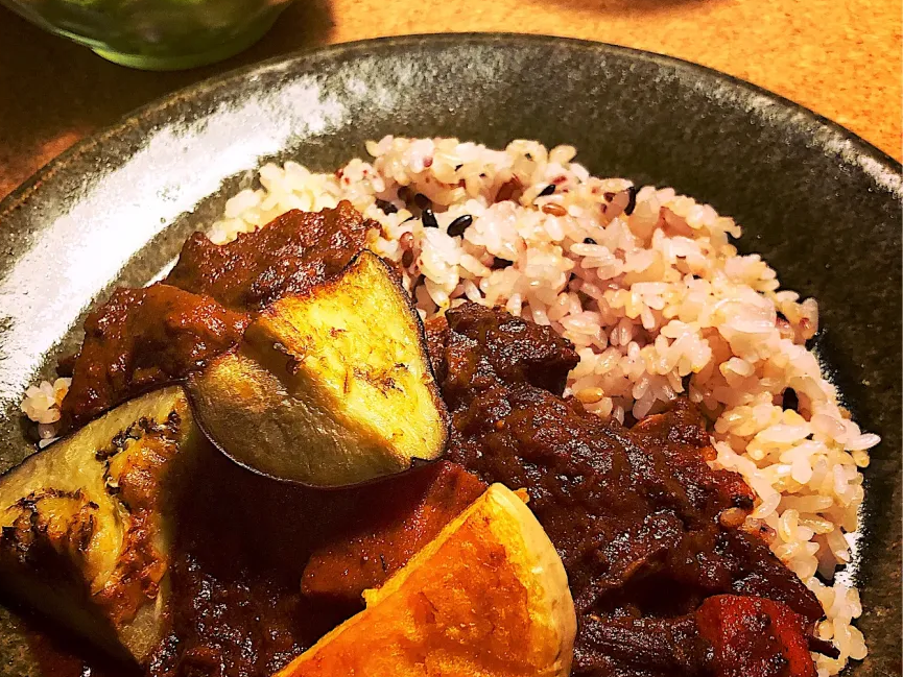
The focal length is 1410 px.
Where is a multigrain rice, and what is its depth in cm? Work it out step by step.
Location: (617, 318)
Opposite edges: (287, 163), (860, 466)
Span in pixels = sqrt((860 - 287)^2 + (466 - 163)^2) = 648 px
Real span: about 14.5 cm
Depth = focal length * real span / span in pixels = 1410 * 14.5 / 648 = 31.6 cm
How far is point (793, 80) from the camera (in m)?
0.40
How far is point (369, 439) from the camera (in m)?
0.24
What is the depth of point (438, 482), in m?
0.25
